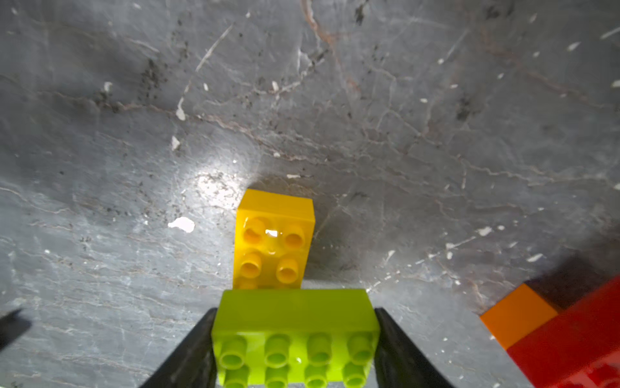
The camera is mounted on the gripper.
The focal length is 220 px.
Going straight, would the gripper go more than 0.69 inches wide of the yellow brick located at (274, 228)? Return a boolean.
True
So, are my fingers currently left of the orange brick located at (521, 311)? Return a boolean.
True
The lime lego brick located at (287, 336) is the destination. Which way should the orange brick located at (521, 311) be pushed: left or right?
Left
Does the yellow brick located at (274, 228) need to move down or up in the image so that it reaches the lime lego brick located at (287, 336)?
Down
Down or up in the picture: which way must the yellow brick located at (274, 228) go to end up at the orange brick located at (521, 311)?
Down
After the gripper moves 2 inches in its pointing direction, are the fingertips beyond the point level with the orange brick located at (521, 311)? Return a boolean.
True
